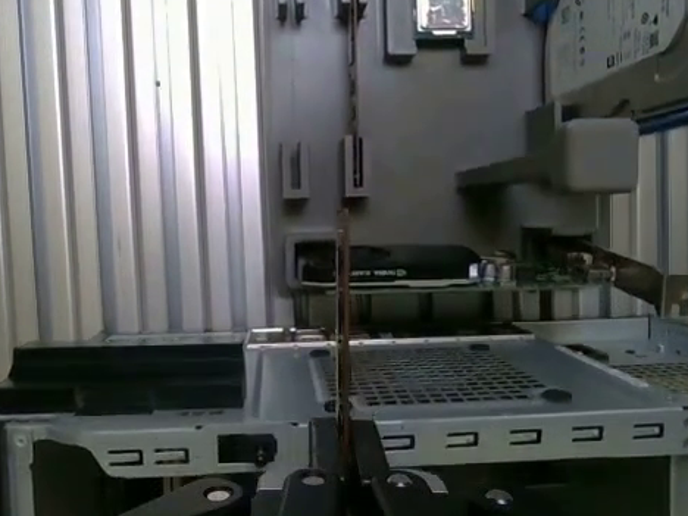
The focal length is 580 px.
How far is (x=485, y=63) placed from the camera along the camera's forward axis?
359 millimetres

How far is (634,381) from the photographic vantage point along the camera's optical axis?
240mm

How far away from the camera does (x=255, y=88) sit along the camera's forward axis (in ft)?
1.153

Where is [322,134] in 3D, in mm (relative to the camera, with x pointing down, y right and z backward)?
(-74, -13, -350)

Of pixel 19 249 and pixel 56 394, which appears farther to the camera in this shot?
pixel 19 249

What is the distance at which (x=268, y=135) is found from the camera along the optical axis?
347 mm

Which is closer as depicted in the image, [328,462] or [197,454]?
[328,462]

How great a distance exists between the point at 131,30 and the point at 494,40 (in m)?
0.218

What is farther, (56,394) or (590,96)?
(590,96)

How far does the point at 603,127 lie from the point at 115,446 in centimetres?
21.2

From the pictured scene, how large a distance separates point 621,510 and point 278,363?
16.3 centimetres

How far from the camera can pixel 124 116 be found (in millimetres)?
343

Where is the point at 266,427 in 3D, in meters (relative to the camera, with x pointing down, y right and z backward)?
(0.056, -0.026, -0.192)

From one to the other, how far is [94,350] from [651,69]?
0.267m

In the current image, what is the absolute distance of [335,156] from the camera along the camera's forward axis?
35.1 centimetres

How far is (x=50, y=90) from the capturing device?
33.7 cm

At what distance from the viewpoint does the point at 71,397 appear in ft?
0.656
